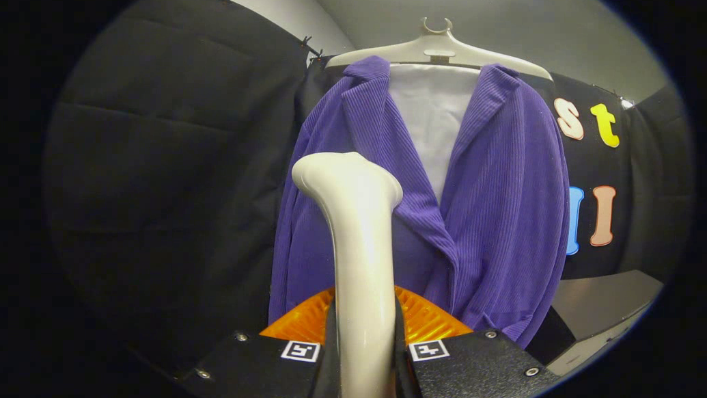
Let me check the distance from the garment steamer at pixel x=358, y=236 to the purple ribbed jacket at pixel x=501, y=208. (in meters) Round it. 0.16
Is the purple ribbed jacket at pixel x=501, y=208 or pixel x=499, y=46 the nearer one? purple ribbed jacket at pixel x=501, y=208
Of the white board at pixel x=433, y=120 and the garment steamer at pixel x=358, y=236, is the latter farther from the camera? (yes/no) no
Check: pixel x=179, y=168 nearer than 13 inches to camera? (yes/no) no
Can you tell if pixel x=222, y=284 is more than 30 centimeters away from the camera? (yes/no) yes
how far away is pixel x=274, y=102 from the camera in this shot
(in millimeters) 821
